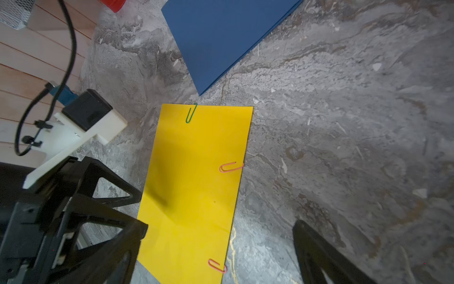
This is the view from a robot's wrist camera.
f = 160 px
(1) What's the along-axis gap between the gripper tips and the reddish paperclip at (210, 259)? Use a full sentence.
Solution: For the fingertips to be even with the reddish paperclip at (210, 259), the arm must advance 0.03 m.
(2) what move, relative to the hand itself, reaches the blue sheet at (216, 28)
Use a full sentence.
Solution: Relative to the gripper's fingertips, the blue sheet is positioned 0.00 m to the left, 0.12 m up and 0.21 m forward.
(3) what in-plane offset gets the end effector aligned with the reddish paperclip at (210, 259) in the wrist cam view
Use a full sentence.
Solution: The gripper is lined up with the reddish paperclip at (210, 259) once it moves 0.01 m to the left and 0.09 m down.
